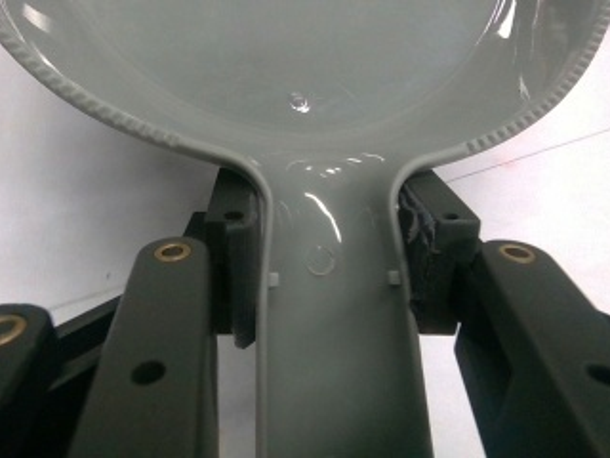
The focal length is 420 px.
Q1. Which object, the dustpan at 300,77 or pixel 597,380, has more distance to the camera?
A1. the dustpan at 300,77

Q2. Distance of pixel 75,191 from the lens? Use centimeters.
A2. 13 centimeters

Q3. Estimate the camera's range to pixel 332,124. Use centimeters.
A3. 12 centimeters

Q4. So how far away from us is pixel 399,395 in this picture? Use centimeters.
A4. 8 centimeters

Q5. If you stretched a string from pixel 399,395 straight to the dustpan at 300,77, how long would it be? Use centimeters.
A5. 9 centimeters

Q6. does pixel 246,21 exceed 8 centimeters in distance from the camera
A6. yes

